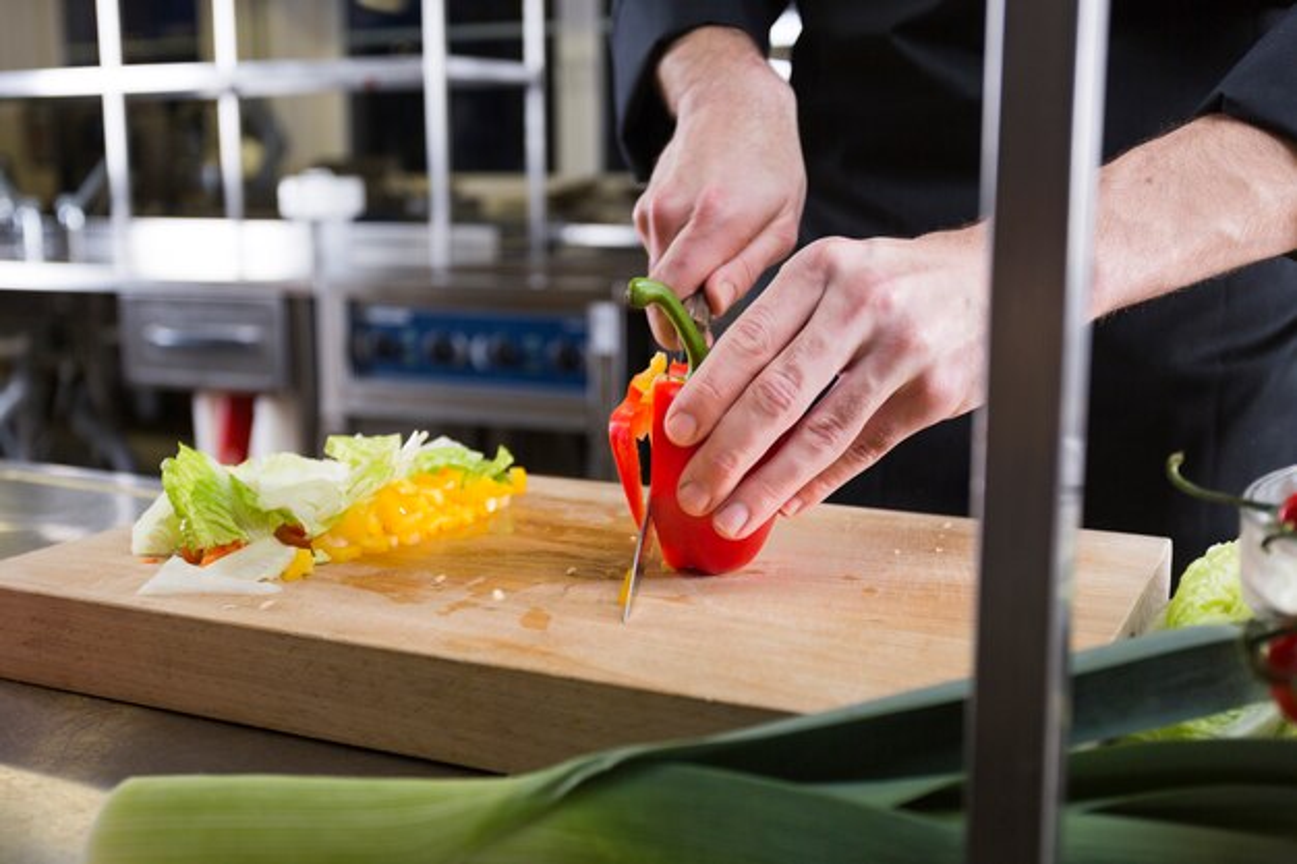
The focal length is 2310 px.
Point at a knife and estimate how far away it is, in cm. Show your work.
Location: (637, 564)
Edges: (622, 622), (651, 500)
Apparent size = √((651 - 622)² + (622 - 500)²) = 125 px
Real size ≈ 6.4 cm
Distance = focal length × real size / apparent size = 2310 × 6.4 / 125 = 118.3 cm
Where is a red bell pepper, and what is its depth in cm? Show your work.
Location: (666, 454)
Edges: (635, 280), (695, 570)
Apparent size = √((695 - 635)² + (570 - 280)²) = 296 px
Real size ≈ 15.9 cm
Distance = focal length × real size / apparent size = 2310 × 15.9 / 296 = 124.1 cm
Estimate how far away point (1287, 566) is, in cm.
90.4
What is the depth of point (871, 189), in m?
1.58
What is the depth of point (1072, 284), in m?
0.73
